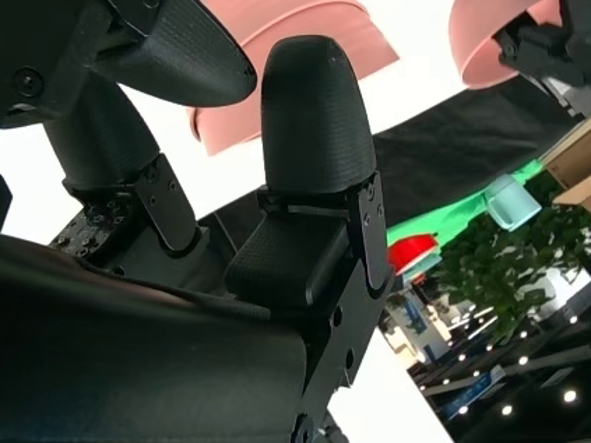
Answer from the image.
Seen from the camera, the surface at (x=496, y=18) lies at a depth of 35 centimetres.
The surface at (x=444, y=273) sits 382 centimetres from the camera.
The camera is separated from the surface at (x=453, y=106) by 98 centimetres.
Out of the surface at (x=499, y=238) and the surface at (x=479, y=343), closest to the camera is the surface at (x=499, y=238).
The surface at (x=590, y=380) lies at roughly 424 centimetres from the camera.
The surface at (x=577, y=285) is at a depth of 431 centimetres.
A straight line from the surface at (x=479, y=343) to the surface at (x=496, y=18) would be 475 centimetres long.
